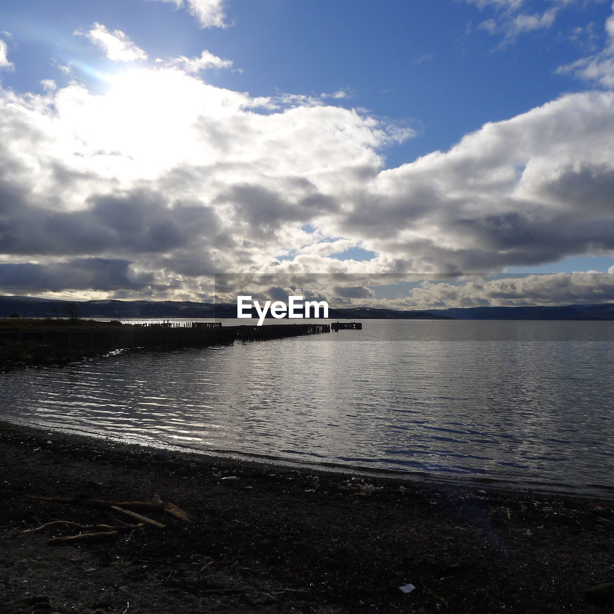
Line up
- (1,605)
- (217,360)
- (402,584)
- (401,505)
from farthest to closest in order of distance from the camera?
(217,360)
(401,505)
(402,584)
(1,605)

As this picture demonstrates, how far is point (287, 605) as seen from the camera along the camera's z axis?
226 inches

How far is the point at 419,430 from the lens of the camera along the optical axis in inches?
718

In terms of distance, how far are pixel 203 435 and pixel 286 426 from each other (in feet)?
11.8

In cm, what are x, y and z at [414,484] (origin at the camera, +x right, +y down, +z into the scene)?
(282, 465, 1148)

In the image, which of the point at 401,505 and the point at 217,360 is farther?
the point at 217,360

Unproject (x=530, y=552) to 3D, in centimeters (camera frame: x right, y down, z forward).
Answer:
(383, 420, 749)

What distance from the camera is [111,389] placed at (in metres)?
28.5

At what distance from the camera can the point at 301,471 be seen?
12.2 meters

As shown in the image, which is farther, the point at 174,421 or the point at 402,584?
the point at 174,421

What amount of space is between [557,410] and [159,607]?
2309 cm

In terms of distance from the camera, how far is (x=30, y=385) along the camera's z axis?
95.9ft

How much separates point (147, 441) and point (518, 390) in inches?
973

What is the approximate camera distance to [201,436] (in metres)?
17.1

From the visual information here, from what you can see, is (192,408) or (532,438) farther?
(192,408)

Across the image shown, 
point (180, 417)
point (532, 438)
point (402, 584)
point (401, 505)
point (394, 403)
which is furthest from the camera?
point (394, 403)

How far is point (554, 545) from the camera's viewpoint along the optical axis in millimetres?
7812

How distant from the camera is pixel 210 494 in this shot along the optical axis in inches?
392

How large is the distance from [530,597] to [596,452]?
11.6m

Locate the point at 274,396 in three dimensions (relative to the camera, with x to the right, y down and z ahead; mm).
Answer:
(-1973, 5480, 26656)

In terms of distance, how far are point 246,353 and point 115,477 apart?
175 feet

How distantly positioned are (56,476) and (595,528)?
39.6 ft

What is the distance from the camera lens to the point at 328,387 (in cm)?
3127
